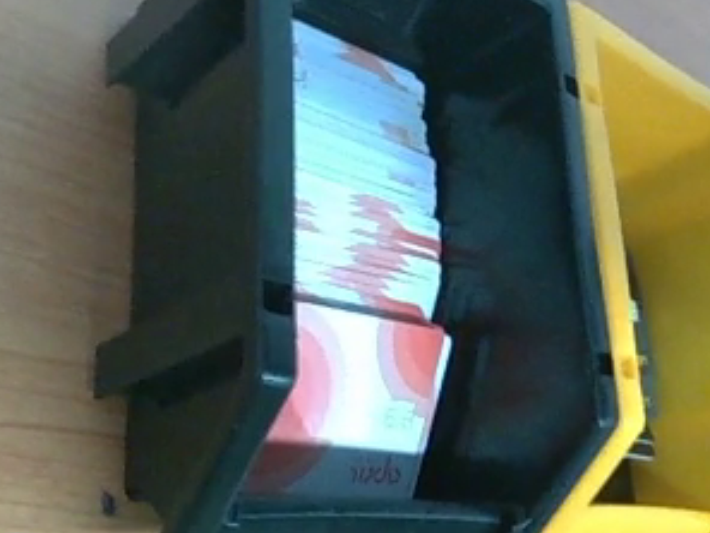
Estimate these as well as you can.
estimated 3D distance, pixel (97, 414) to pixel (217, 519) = 5.9 centimetres
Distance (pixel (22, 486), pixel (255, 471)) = 5.8 centimetres
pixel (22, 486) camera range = 22.5 centimetres
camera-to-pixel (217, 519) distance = 20.0 centimetres
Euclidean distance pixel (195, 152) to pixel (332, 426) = 8.4 centimetres
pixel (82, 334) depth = 24.8 centimetres
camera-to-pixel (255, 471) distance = 25.0 centimetres
